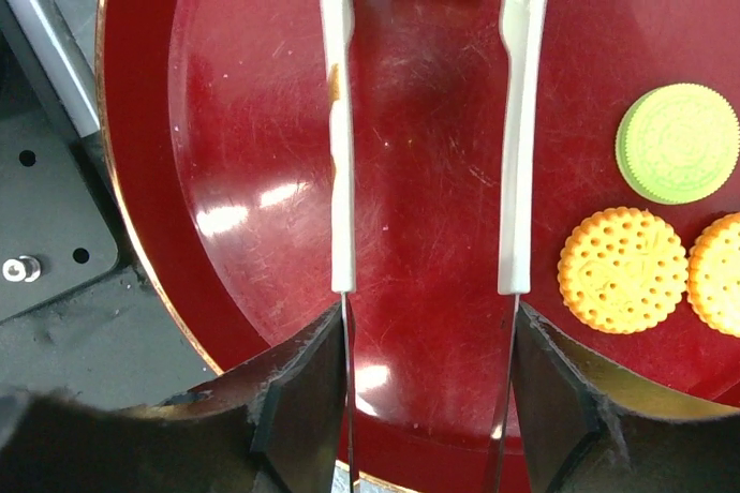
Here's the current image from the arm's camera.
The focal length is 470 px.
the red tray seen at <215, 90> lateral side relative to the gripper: left
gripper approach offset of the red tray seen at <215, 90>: 8 centimeters
